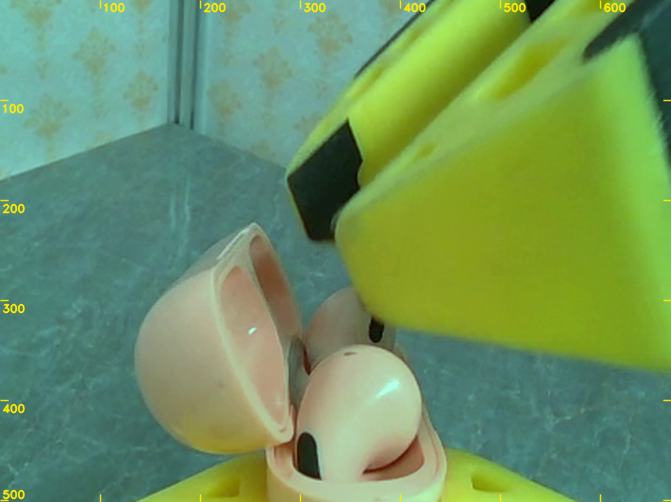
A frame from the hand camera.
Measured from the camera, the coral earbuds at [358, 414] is 7 cm away.
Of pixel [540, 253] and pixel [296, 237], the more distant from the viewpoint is pixel [296, 237].
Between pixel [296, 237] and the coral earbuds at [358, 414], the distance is 58 cm.
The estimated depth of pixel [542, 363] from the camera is 54 cm.
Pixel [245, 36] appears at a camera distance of 81 cm.
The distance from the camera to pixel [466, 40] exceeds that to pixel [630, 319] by 5 cm.
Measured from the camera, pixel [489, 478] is 8 cm away.
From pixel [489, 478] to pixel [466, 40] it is 8 cm.
